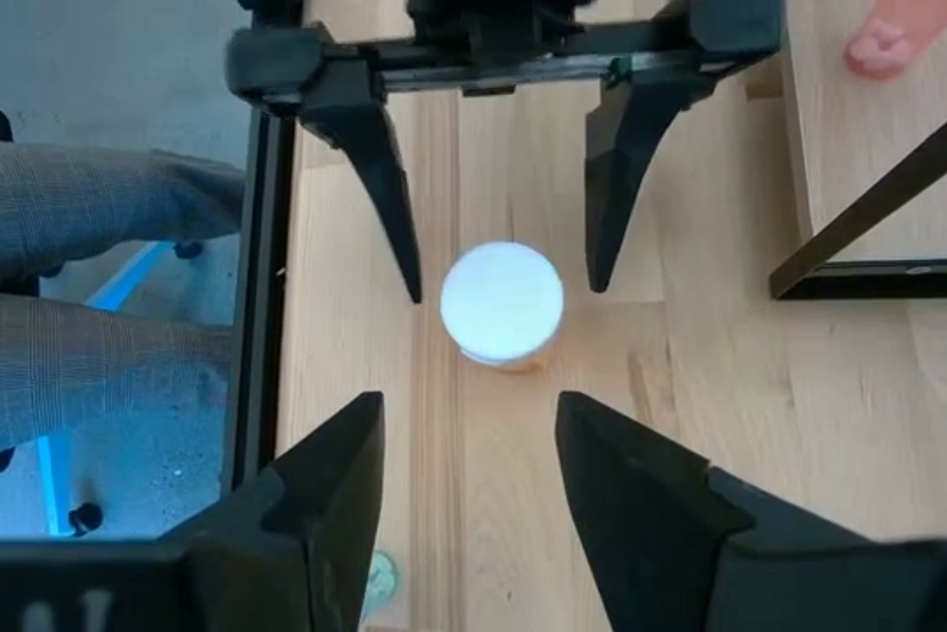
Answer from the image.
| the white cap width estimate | 4.5 cm |
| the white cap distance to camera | 21.3 cm |
